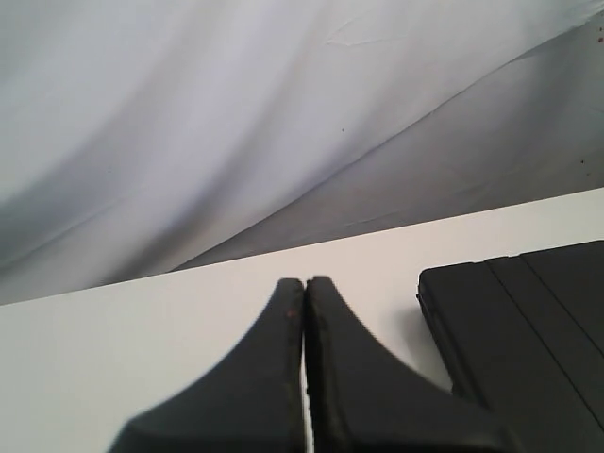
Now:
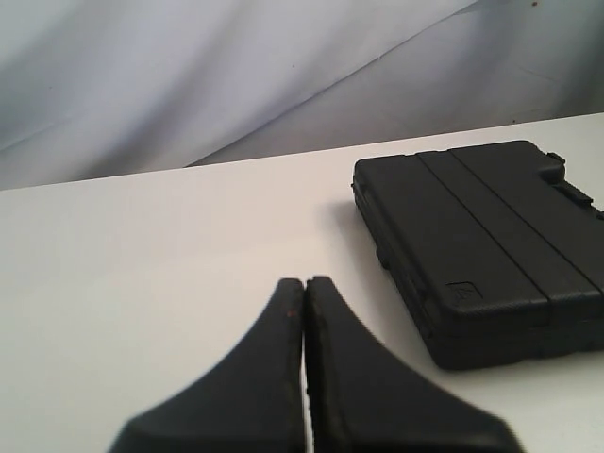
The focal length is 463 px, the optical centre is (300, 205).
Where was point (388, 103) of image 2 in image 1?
[443, 154]
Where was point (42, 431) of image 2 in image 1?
out of view
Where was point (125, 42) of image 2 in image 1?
[179, 124]
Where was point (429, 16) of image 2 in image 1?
[484, 65]
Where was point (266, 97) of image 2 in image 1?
[317, 161]
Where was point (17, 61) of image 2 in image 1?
[79, 151]
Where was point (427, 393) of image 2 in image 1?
on the gripper
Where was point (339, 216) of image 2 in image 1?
[405, 329]
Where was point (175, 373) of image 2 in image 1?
out of view
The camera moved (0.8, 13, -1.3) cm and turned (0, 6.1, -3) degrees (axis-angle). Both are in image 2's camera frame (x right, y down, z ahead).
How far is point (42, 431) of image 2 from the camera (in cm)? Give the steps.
Same point in image 1: out of view, so can't triangulate
Depth by eye ≈ 32.1 cm
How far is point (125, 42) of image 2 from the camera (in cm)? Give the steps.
Same point in image 1: (179, 124)
Lens distortion: small
Without the rotation = (179, 124) rotated by (0, -6.1, 3) degrees = (129, 113)
Disparity in y = 113 - 42 = 71 px
Pixels from centre = 113 - 205 = -92 px
Depth = (focal length · move down - pixels from centre · move ahead) / disparity = (463 · 13 - (-92) · (-1.3)) / 71 = (6019 - 119.6) / 71 = 5899.4 / 71 = 83.1 cm
